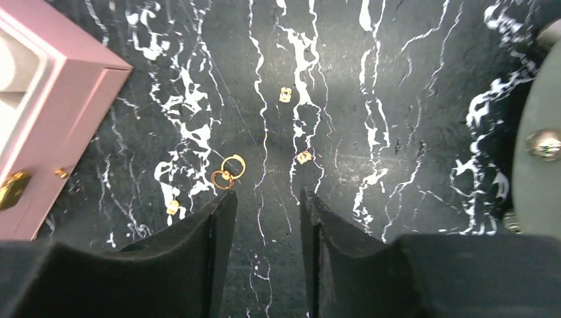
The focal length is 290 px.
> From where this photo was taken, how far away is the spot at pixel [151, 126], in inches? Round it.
10 in.
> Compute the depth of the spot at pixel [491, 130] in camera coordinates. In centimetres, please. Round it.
25 cm.
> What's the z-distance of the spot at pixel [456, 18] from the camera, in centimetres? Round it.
23 cm.
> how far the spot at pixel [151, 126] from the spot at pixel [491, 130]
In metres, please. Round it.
0.30 m.
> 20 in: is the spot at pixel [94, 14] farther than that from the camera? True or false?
False.
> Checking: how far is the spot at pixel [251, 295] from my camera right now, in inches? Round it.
12 in.
